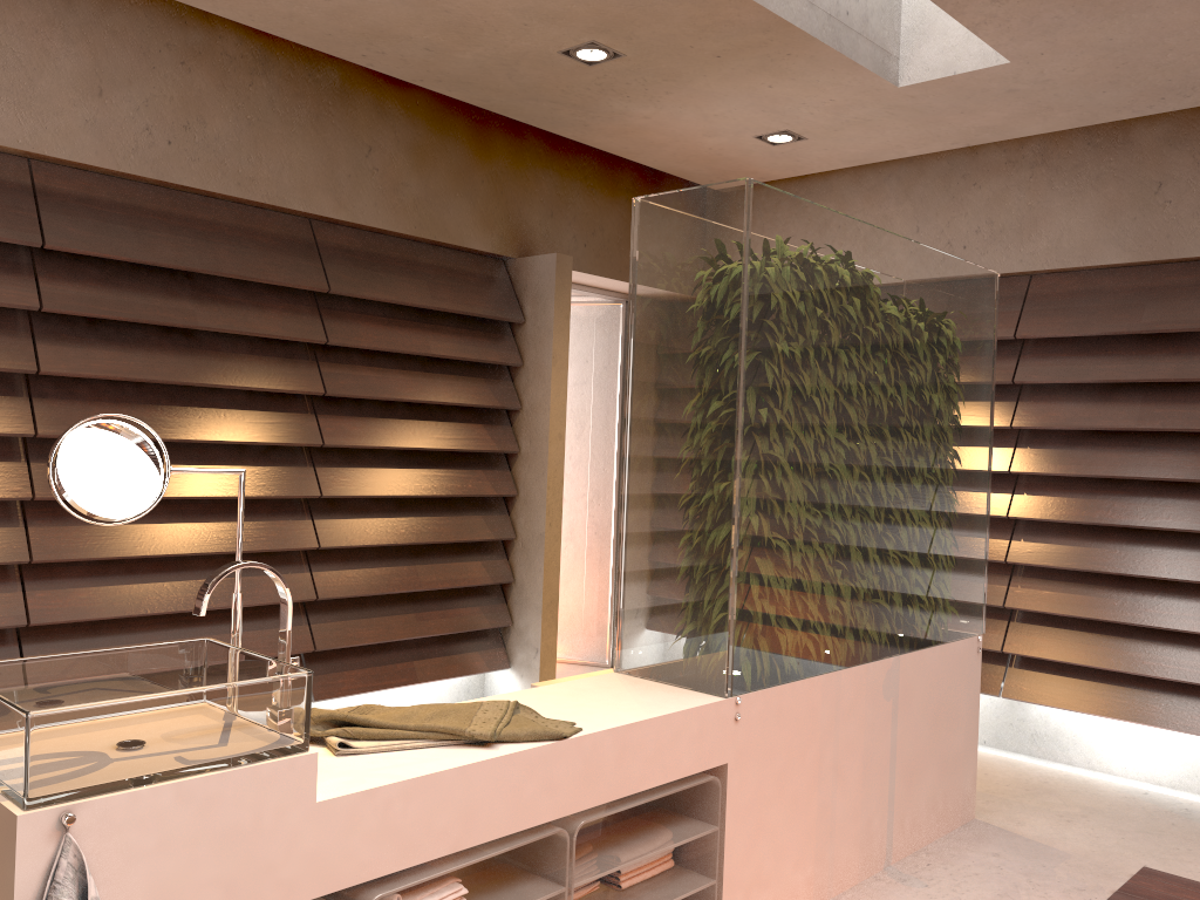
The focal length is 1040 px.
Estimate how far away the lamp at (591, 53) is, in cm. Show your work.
Opposite edges: (561, 50), (622, 54)
Actual size ~ 20.7 cm
Apparent size = sqrt((622 - 561)**2 + (54 - 50)**2) = 61 px
Distance from the camera = focal length * actual size / apparent size = 1040 * 20.7 / 61 = 352.9 cm
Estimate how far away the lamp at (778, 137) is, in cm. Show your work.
Opposite edges: (756, 137), (805, 138)
Actual size ~ 20.3 cm
Apparent size = sqrt((805 - 756)**2 + (138 - 137)**2) = 49 px
Distance from the camera = focal length * actual size / apparent size = 1040 * 20.3 / 49 = 430.9 cm
